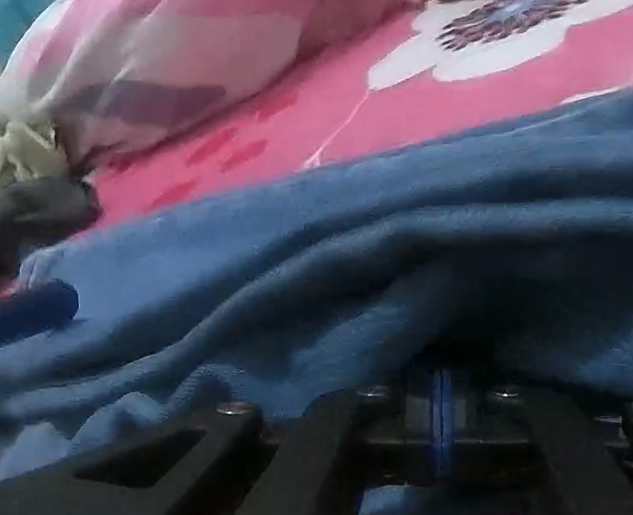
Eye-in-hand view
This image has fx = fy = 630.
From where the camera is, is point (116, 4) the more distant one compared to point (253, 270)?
yes
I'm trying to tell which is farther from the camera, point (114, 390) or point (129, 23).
It would be point (129, 23).
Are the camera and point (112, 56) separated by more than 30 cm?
yes
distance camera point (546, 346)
12.3 cm.
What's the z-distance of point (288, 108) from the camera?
Close to 56.3 cm.
